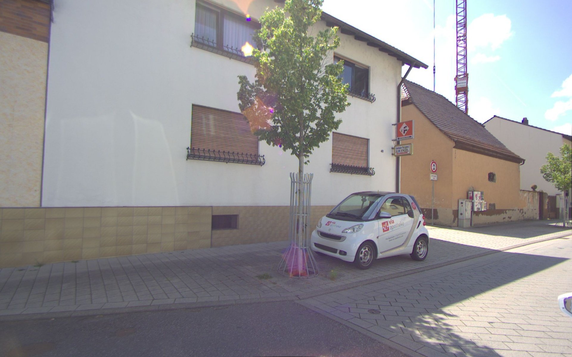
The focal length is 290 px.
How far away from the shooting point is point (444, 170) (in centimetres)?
1534

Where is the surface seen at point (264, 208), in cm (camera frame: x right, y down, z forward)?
(-69, 78, 857)

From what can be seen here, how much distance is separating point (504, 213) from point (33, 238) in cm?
2374

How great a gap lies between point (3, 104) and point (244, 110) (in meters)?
4.39

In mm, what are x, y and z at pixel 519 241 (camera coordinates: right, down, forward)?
(8227, 2071, 10432)

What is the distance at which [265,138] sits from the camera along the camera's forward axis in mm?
5655

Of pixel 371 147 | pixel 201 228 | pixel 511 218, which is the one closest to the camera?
pixel 201 228

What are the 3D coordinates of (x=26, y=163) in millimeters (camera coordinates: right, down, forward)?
(-4948, -315, 5536)

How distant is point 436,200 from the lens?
15.6 meters

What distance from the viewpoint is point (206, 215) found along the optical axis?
747cm

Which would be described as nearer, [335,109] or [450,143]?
[335,109]

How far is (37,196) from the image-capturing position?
563 centimetres

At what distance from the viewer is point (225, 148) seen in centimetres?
819

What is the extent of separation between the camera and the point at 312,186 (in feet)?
31.7

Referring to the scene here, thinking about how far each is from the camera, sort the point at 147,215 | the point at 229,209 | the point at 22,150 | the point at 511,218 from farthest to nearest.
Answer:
the point at 511,218
the point at 229,209
the point at 147,215
the point at 22,150

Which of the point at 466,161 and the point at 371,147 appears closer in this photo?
the point at 371,147

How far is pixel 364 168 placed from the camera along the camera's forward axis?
11.3 m

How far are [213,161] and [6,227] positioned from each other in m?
4.16

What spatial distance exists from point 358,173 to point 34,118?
30.3ft

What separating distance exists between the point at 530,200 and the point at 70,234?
28.4m

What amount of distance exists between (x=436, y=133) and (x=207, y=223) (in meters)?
13.5

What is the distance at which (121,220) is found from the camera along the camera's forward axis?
6391mm

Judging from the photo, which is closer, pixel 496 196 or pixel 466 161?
pixel 466 161
